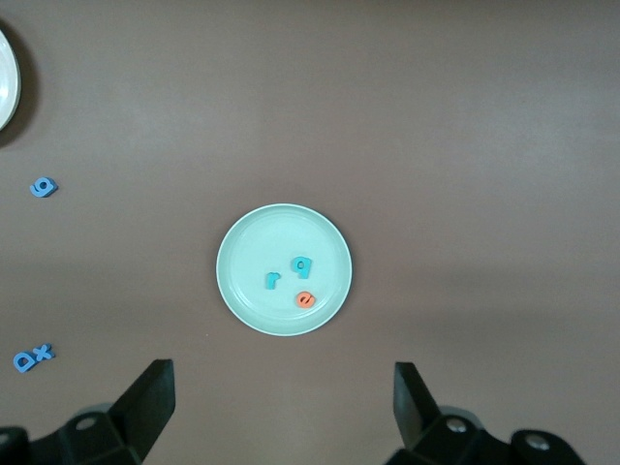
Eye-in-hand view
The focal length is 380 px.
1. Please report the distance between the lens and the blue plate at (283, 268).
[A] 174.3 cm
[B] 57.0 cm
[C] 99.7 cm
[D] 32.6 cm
B
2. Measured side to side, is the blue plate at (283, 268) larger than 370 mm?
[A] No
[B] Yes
A
